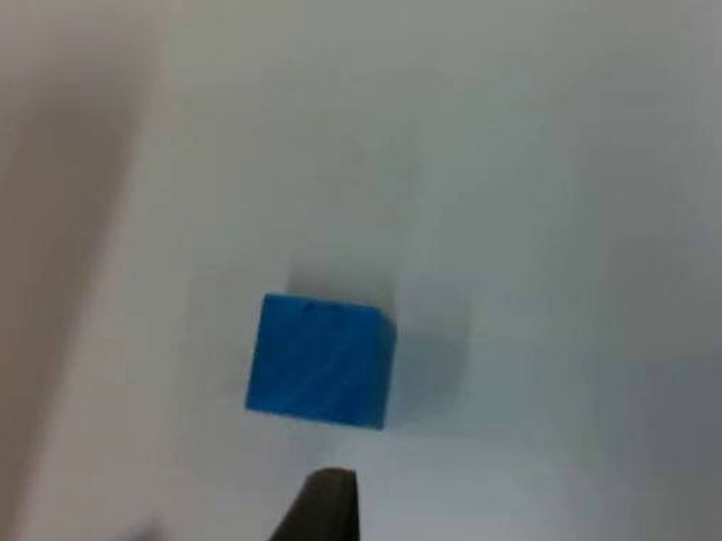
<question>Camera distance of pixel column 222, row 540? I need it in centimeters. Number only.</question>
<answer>38.2</answer>
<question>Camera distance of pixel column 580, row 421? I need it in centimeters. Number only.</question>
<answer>36.6</answer>
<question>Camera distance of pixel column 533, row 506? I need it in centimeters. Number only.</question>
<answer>36.0</answer>
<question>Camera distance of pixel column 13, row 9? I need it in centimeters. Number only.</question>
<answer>47.7</answer>
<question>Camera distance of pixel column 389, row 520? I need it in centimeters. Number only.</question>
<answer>37.0</answer>
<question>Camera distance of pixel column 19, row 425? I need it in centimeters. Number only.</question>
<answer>41.4</answer>
